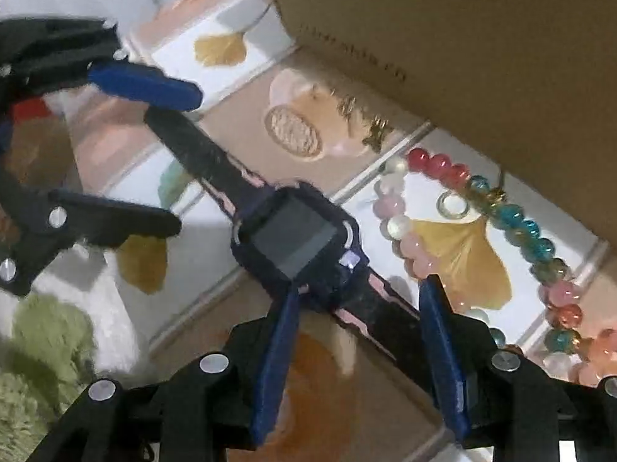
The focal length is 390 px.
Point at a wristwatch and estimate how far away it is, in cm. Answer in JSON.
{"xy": [295, 238], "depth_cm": 15.8}
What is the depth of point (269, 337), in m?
0.10
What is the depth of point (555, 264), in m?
0.14
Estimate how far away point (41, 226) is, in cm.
11.4
